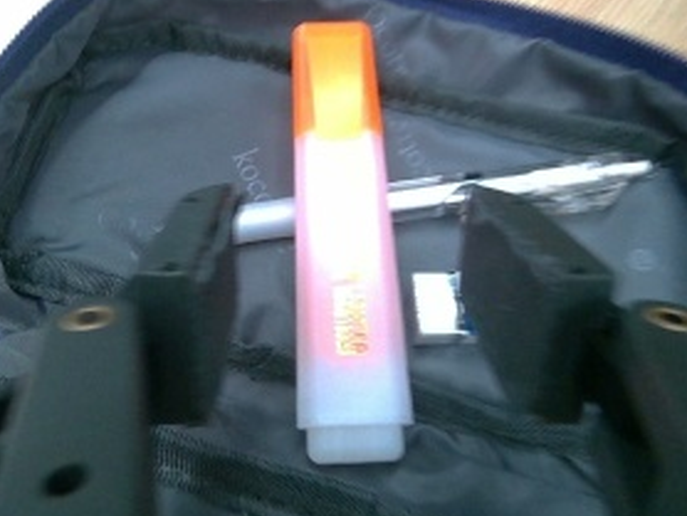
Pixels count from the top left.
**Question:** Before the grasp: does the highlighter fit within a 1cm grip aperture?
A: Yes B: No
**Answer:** B

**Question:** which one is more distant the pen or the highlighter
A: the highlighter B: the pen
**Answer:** B

